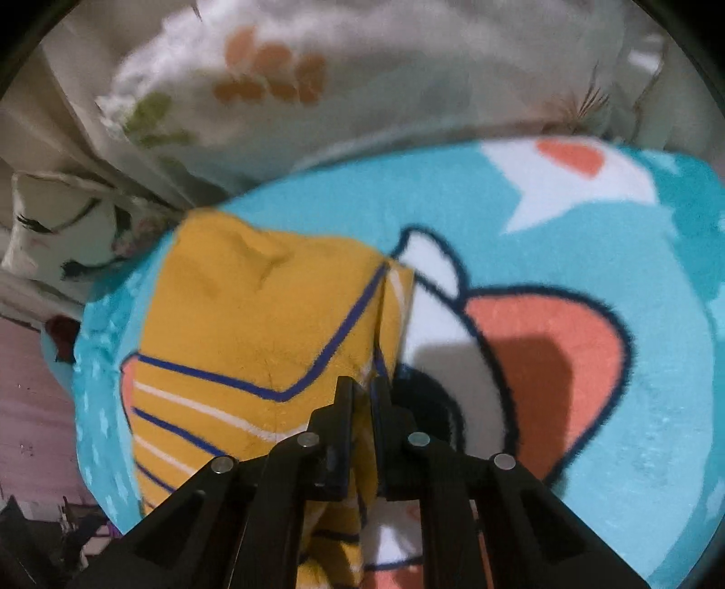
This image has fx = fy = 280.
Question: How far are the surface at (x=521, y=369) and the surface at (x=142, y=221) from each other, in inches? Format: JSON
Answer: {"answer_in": 18}

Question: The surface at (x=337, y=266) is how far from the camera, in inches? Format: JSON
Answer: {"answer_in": 6}

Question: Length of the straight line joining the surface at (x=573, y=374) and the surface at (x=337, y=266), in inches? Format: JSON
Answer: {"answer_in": 6}

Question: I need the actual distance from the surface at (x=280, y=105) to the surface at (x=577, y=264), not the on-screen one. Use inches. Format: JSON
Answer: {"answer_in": 9}

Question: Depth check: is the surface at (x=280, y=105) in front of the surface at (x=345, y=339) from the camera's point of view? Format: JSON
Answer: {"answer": false}

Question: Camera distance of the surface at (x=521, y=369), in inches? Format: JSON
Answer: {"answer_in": 5}

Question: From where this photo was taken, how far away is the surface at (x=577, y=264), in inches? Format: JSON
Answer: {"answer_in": 5}

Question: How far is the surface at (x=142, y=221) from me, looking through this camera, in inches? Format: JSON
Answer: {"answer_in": 12}

